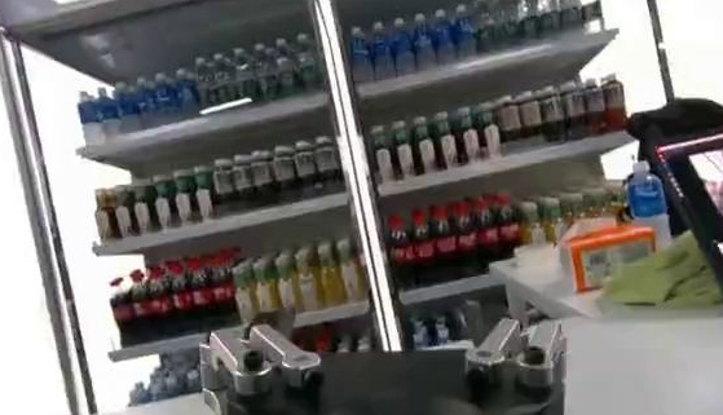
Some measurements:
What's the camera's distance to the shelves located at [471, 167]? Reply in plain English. I'd estimate 1.40 m.
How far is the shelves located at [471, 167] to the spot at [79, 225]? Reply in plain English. 1.91 m
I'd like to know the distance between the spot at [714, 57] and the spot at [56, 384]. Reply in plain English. They're about 3.56 m apart.
